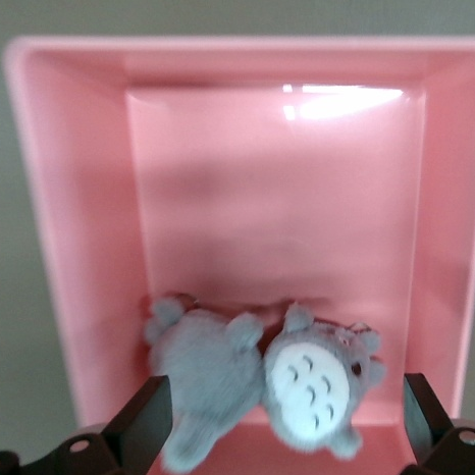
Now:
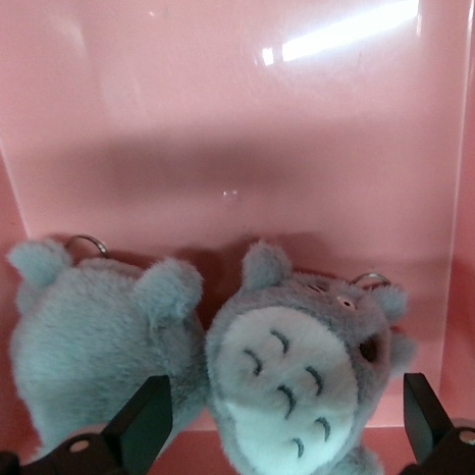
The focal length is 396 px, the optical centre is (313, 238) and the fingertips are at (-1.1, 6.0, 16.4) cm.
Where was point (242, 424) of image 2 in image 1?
[285, 408]
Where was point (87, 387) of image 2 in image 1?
[204, 385]
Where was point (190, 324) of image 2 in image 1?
[254, 350]
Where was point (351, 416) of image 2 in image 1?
[345, 405]
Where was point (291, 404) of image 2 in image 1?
[314, 397]
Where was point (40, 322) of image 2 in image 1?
[175, 346]
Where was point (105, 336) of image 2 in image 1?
[213, 356]
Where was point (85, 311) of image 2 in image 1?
[201, 341]
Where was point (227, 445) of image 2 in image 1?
[275, 421]
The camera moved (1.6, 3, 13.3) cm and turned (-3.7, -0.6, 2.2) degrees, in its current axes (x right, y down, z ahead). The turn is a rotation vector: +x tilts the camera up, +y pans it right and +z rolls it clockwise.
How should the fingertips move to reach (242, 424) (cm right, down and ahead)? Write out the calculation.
In image 1: (285, 408)
Lens distortion: small
Without the rotation = (285, 408) rotated by (3.7, 0.6, -2.2) degrees = (296, 379)
Shift in x = 296 - 242 = 54 px
Pixels from centre = 296 - 313 = -17 px
Depth = (focal length · move right - pixels from centre · move ahead) / shift = (396 · 1.6 - (-17) · 13.3) / 54 = (633.6 - (-226.1)) / 54 = 859.7 / 54 = 15.9 cm
Right of the camera = (x - centre x) · depth / focal length = (242 - 313) · 15.9 / 396 = -2.9 cm
Down from the camera = (y - centre y) · depth / focal length = (424 - 238) · 15.9 / 396 = 7.5 cm
Offset = (right, down, depth) - fingertips = (-2.9, 7.5, 15.9) - (-1.1, 6.0, 16.4) = (-1.8, 1.5, -0.5) cm
Between the fingers? maybe
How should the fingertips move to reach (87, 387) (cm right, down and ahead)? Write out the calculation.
In image 1: (204, 385)
Lens distortion: small
Without the rotation = (204, 385) rotated by (3.7, 0.6, -2.2) degrees = (216, 360)
Shift in x = 216 - 87 = 129 px
Pixels from centre = 216 - 313 = -97 px
Depth = (focal length · move right - pixels from centre · move ahead) / shift = (396 · 1.6 - (-97) · 13.3) / 129 = (633.6 - (-1290.1)) / 129 = 1923.7 / 129 = 14.9 cm
Right of the camera = (x - centre x) · depth / focal length = (87 - 313) · 14.9 / 396 = -8.5 cm
Down from the camera = (y - centre y) · depth / focal length = (387 - 238) · 14.9 / 396 = 5.6 cm
Offset = (right, down, depth) - fingertips = (-8.5, 5.6, 14.9) - (-1.1, 6.0, 16.4) = (-7.4, -0.4, -1.5) cm
Between the fingers? no
